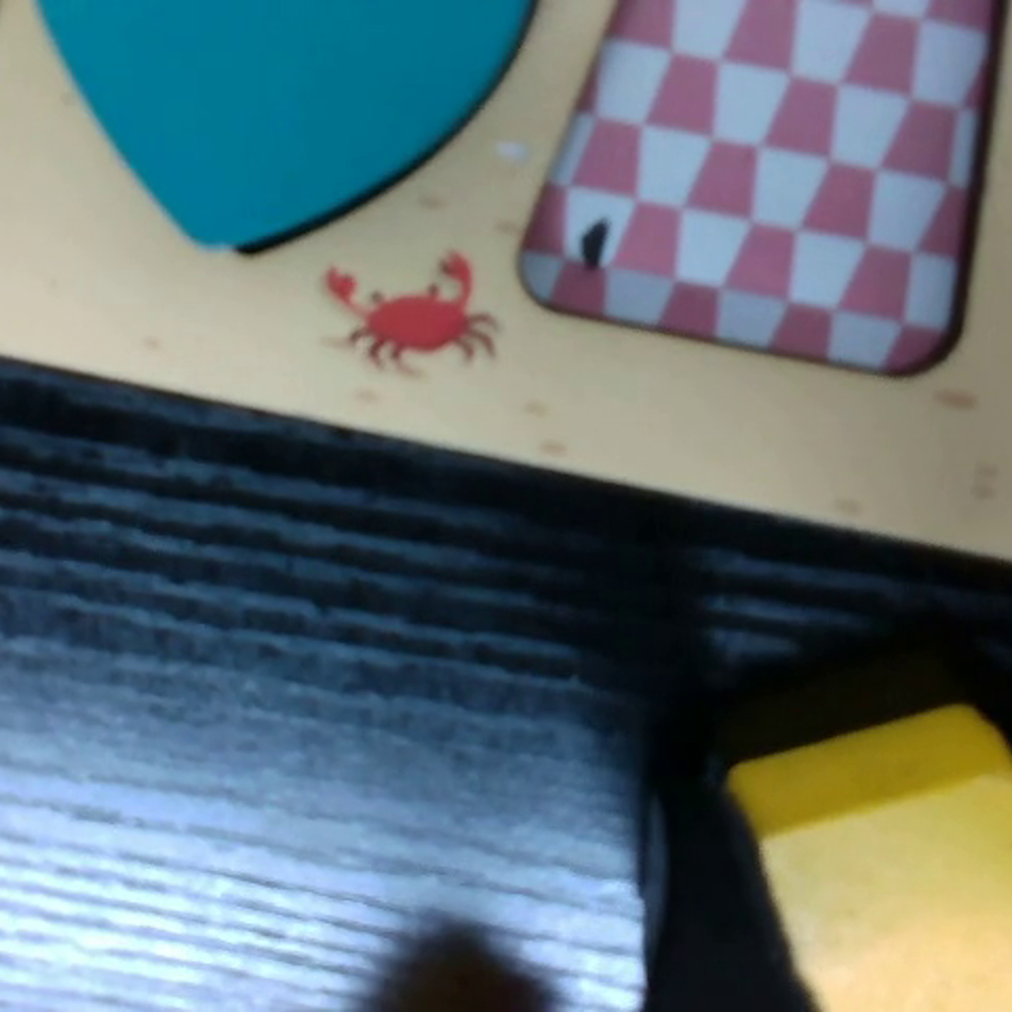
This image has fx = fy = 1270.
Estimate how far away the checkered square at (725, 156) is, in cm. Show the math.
Physical size ≈ 3.0 cm
Opposite edges: (567, 134), (970, 190)
Size in pixels = √((970 - 567)² + (190 - 134)²) = 407 px
Distance = focal length · physical size / size in pixels = 1270 · 3.0 / 407 = 9.4 cm
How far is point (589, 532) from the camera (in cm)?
11.1
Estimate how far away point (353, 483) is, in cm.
11.1
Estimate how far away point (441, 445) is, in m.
0.103
